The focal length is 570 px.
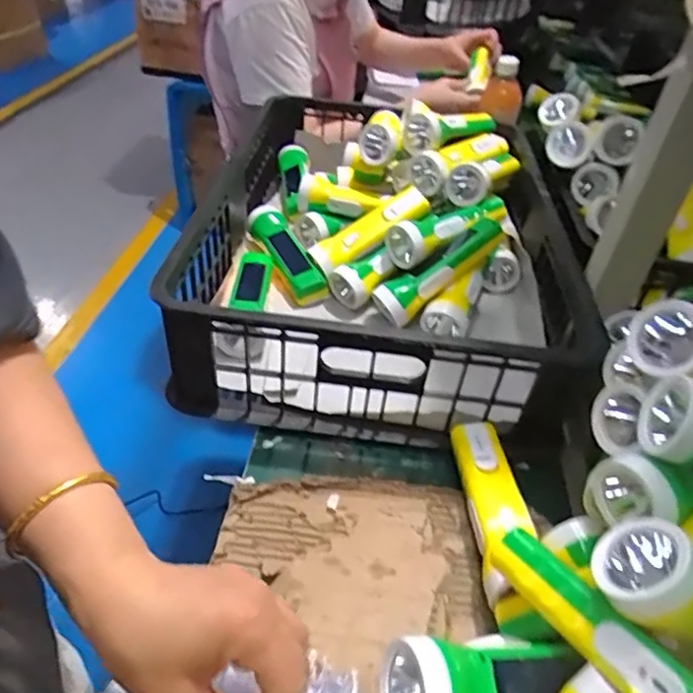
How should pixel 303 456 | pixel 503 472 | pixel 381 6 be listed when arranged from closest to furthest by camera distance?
pixel 503 472, pixel 303 456, pixel 381 6

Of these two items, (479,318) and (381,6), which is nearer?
(479,318)

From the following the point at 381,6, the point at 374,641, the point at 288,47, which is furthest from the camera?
the point at 381,6

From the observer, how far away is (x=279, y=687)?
271 millimetres

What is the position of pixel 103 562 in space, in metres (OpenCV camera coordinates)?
(-0.121, 0.108, 0.285)

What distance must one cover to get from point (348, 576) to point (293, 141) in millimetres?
713

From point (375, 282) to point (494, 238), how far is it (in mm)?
141

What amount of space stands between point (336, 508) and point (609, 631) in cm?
23.3

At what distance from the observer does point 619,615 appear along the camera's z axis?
0.31 metres

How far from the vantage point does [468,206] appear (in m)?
0.71

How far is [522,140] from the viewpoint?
813mm

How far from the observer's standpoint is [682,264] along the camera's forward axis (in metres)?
0.60

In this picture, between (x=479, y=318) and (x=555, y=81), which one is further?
(x=555, y=81)

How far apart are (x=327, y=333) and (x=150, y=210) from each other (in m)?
1.92

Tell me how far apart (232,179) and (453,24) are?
2.671 ft

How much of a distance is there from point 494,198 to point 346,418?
35.4cm

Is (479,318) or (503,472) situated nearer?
(503,472)

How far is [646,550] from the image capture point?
31.2 cm

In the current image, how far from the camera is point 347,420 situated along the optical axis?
549 mm

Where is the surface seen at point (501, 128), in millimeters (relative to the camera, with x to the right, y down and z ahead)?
(228, -321, 841)

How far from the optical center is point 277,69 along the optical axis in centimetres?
94.2

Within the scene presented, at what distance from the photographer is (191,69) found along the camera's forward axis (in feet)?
5.38

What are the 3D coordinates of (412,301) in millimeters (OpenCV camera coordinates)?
(76, -51, 652)
